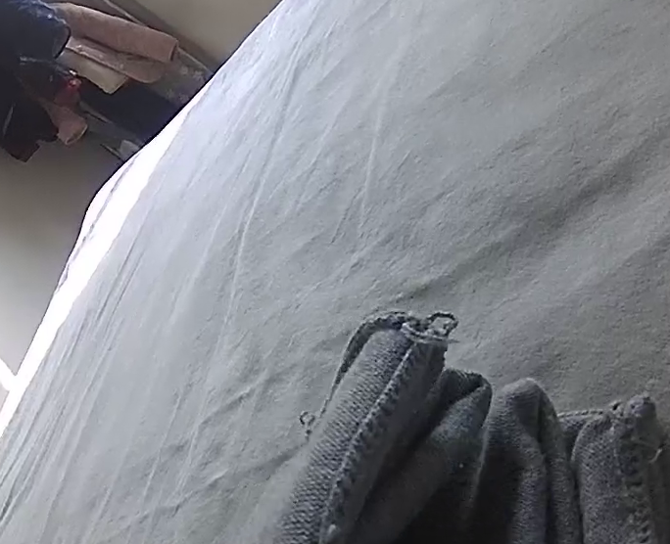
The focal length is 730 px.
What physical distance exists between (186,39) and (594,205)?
2460 mm

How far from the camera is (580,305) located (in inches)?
11.67

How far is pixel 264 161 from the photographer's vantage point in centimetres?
83.4

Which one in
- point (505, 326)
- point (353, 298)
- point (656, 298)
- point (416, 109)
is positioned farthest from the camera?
point (416, 109)

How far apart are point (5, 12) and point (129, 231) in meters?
1.326

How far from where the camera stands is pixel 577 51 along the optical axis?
416mm

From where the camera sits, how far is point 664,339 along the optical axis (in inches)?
9.66

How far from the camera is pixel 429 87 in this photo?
56.7 cm

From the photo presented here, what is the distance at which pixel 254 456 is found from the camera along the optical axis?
457mm

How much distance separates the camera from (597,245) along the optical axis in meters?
0.312

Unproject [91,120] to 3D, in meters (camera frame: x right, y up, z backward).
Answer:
(-0.880, 0.582, -2.556)

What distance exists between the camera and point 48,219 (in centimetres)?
245.5

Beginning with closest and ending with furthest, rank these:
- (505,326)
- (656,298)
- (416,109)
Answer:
(656,298) < (505,326) < (416,109)

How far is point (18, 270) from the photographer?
226.8 centimetres

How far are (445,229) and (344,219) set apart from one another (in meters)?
0.146

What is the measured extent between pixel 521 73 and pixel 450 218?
4.62 inches

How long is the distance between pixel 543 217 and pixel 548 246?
0.021 m

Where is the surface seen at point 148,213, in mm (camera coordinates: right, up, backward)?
(-333, 111, -1288)

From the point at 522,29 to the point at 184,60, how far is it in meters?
2.221

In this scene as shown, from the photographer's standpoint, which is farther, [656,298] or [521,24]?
[521,24]

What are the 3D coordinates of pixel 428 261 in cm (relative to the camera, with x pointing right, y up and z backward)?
(5.4, 0.7, -42.2)

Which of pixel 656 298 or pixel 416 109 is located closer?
pixel 656 298
